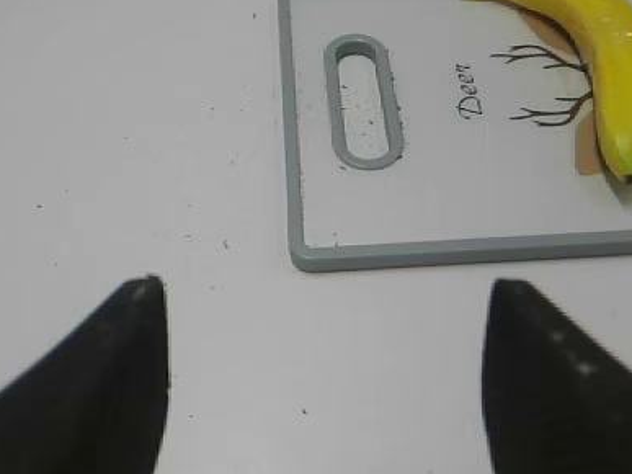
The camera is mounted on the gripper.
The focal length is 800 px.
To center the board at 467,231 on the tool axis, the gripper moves 8 cm right and 13 cm down.
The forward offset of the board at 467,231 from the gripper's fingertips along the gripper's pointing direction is 28 cm.
